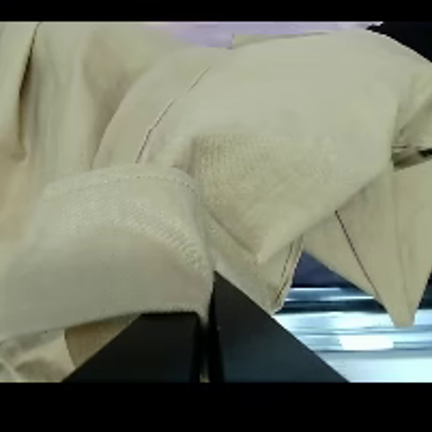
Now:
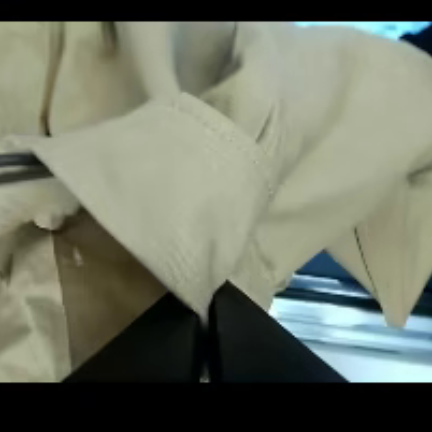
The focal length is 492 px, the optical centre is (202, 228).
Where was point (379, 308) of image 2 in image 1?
[383, 308]
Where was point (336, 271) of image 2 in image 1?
[333, 277]
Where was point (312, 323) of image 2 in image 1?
[317, 333]
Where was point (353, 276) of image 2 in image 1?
[351, 279]
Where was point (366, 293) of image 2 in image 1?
[367, 295]
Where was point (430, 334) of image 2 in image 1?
out of view
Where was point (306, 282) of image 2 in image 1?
[303, 293]
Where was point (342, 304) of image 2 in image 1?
[345, 309]
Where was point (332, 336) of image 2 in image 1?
[339, 343]
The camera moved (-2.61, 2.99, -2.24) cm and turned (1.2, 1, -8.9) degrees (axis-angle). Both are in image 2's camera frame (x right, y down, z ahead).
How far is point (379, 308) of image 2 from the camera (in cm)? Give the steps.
Match in image 1: (383, 308)
Lens distortion: small
Corrected for the turn = (383, 308) rotated by (-1.2, -1, 8.9) degrees = (359, 344)
Parallax in y = 344 - 308 = 36 px
Pixels from centre = 344 - 228 = 116 px
Depth = (focal length · move down - pixels from centre · move ahead) / parallax = (492 · 2.99 - 116 · (-2.24)) / 36 = (1471.08 - (-259.84)) / 36 = 1730.92 / 36 = 48.1 cm
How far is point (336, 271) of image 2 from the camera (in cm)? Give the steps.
Match in image 1: (333, 277)
Lens distortion: small
Corrected for the turn = (333, 277) rotated by (-1.2, -1, 8.9) degrees = (314, 306)
Parallax in y = 306 - 271 = 35 px
Pixels from centre = 306 - 228 = 78 px
Depth = (focal length · move down - pixels from centre · move ahead) / parallax = (492 · 2.99 - 78 · (-2.24)) / 35 = (1471.08 - (-174.72)) / 35 = 1645.8 / 35 = 47.0 cm
